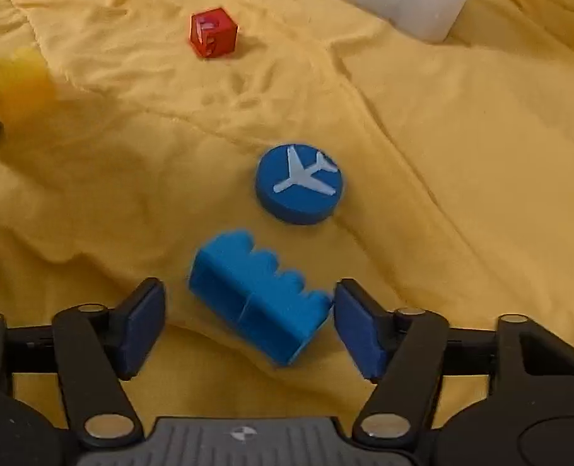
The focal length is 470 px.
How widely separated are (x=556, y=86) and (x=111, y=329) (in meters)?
0.356

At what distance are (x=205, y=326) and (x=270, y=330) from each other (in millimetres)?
26

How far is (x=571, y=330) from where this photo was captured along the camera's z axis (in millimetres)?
199

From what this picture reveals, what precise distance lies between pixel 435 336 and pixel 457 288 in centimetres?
11.7

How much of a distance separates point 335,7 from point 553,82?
0.183 m

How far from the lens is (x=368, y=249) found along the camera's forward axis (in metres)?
0.203

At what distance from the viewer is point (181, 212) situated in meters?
0.193

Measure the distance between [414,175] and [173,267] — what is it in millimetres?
126

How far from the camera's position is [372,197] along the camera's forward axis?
8.65 inches

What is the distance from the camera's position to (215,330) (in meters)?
0.169

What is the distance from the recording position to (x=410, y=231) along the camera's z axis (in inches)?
8.37

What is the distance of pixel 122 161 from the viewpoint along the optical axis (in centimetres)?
19.9

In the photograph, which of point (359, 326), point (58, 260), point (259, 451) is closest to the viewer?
point (259, 451)

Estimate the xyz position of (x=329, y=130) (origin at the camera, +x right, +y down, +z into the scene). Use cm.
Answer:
(2.2, -5.2, 23.7)

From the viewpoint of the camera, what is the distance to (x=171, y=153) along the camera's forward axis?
0.208 m

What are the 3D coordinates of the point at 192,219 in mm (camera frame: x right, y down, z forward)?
(-39, -5, 193)

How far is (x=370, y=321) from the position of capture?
0.108m

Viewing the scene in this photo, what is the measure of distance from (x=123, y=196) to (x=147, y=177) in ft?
0.047

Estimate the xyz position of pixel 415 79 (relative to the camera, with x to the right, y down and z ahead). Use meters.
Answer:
(0.083, -0.095, 0.279)

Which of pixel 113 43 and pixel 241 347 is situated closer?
pixel 241 347

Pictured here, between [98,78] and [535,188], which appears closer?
[98,78]

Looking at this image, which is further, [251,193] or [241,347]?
[251,193]

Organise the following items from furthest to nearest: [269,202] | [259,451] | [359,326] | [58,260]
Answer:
1. [269,202]
2. [58,260]
3. [359,326]
4. [259,451]
